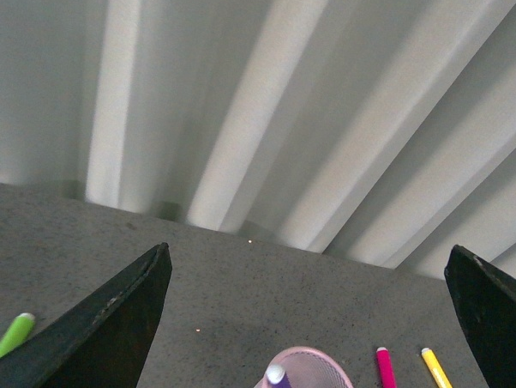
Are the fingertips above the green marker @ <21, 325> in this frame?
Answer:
Yes
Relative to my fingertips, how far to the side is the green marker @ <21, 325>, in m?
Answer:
0.240 m to the left
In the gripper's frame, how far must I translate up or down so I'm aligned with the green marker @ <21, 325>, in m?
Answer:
0.196 m down
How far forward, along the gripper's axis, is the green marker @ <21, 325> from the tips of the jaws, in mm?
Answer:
Approx. 129 mm
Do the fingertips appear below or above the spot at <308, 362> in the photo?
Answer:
Above
